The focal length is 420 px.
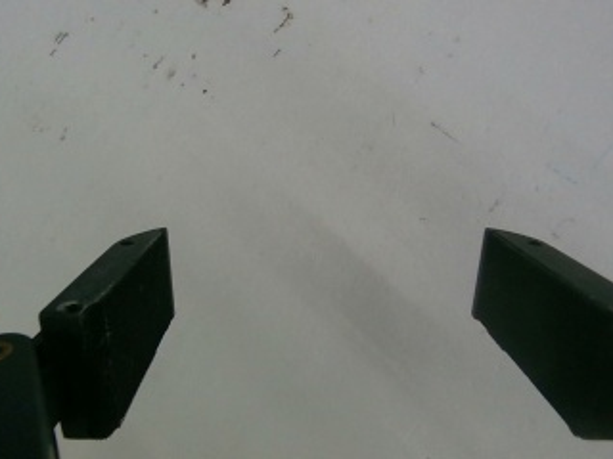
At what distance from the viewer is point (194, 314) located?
0.193 m

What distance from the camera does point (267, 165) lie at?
0.199 metres

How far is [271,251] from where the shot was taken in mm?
193

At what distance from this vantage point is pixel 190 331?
19.2cm

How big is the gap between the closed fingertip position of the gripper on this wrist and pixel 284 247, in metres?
0.081

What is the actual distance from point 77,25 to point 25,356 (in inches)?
9.13

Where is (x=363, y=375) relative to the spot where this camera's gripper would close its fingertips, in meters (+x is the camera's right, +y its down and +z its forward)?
(0.021, 0.056, 0.066)

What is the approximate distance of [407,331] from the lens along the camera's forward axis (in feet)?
0.589

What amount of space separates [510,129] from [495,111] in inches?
0.40

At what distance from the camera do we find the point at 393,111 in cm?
19.5

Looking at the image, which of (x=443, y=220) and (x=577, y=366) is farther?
(x=443, y=220)

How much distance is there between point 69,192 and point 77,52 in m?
0.081

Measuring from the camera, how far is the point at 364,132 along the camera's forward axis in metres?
0.195

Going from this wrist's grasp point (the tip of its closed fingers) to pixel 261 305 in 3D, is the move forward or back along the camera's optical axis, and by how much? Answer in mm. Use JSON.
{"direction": "forward", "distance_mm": 77}

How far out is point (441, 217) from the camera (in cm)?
18.5

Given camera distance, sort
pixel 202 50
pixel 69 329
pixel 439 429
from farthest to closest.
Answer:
pixel 202 50, pixel 439 429, pixel 69 329

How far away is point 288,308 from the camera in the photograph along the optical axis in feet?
0.616

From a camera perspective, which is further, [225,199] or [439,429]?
[225,199]

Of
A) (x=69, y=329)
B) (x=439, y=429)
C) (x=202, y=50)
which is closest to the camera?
(x=69, y=329)

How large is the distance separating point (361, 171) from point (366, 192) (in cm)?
1.0

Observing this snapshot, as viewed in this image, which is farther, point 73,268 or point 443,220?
point 73,268

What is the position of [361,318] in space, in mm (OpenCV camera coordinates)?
(23, 39, 183)

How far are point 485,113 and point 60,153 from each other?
214mm

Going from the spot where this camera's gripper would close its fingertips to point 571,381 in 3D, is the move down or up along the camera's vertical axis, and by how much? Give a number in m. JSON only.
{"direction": "down", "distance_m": 0.021}

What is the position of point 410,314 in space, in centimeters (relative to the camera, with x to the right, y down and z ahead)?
(4.4, 3.6, 18.0)

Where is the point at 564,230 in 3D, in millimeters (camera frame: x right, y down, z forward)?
(107, 0, 178)

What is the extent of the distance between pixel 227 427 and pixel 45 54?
8.84 inches
